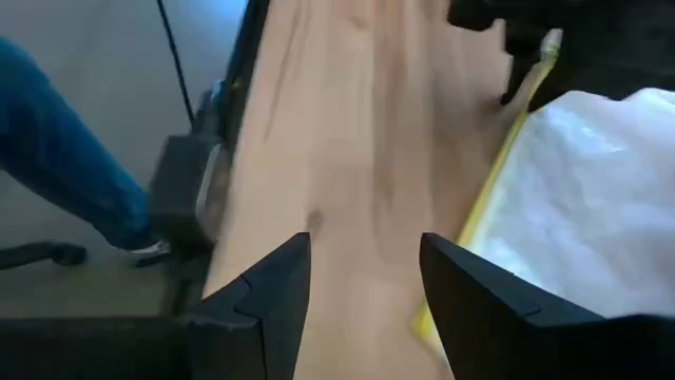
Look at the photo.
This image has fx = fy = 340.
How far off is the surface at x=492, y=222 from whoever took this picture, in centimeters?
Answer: It's roughly 24.5 centimeters from the lens.
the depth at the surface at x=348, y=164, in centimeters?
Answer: It's 24.5 centimeters away.
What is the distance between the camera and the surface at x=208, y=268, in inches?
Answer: Its depth is about 7.6 inches.
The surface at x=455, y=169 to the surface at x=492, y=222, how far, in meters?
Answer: That's roughly 0.047 meters.
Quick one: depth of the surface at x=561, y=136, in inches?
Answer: Around 11.7 inches.
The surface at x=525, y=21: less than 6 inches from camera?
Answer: no
